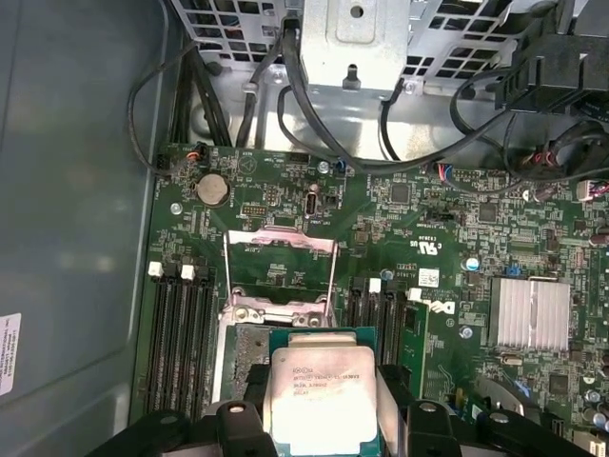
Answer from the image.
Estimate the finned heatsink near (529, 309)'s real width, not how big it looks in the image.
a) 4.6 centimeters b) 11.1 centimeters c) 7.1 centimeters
a
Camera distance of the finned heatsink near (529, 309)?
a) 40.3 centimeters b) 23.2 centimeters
b
